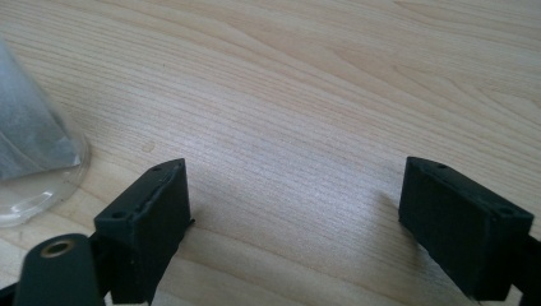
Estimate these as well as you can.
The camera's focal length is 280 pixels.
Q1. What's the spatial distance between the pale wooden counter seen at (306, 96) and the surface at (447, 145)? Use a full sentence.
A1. The vector from the pale wooden counter seen at (306, 96) to the surface at (447, 145) has a length of 2.5 inches.

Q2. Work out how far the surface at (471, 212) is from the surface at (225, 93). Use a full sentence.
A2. The distance from the surface at (471, 212) to the surface at (225, 93) is 4.1 inches.

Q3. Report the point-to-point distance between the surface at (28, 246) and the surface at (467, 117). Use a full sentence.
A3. A string stretched from the surface at (28, 246) to the surface at (467, 117) would measure 7.1 inches.

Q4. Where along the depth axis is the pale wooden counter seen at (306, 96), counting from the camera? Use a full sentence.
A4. Seen from the camera, the pale wooden counter seen at (306, 96) lies at a depth of 5.1 inches.

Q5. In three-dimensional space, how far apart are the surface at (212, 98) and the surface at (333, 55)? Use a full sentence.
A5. The distance from the surface at (212, 98) to the surface at (333, 55) is 2.6 inches.

